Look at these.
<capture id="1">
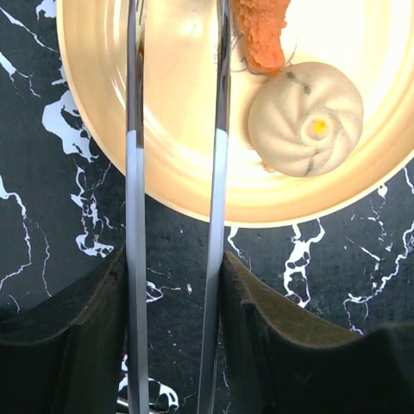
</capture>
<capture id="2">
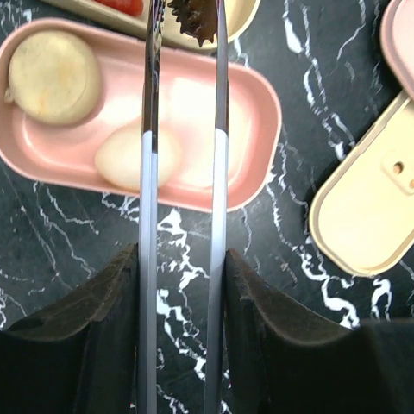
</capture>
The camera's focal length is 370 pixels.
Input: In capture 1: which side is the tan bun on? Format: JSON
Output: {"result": "right"}
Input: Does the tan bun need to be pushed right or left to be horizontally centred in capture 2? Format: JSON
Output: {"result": "right"}
